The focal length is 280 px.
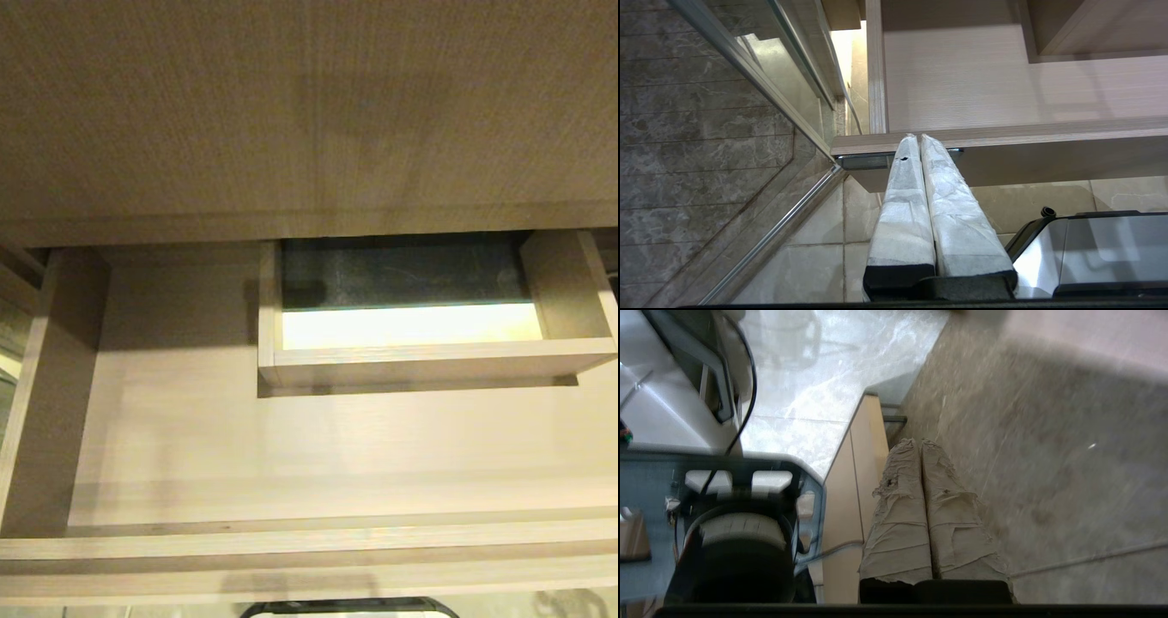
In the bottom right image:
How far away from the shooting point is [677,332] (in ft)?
1.174

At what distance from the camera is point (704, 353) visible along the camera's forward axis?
0.398m
